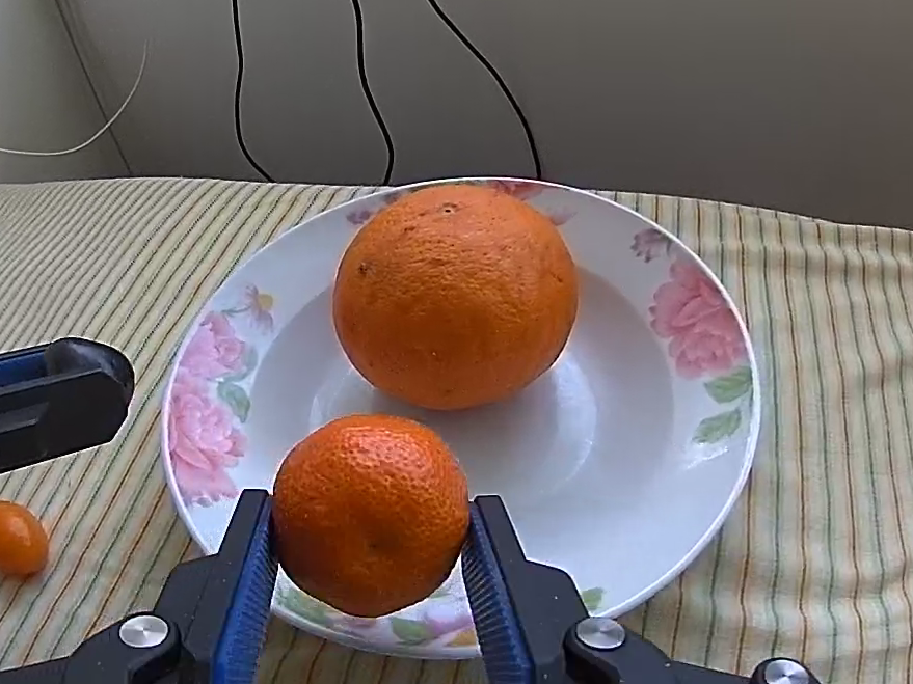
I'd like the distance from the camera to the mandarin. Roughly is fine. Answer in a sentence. The mandarin sits about 10 cm away.
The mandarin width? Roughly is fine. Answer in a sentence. I'd say 3 cm.
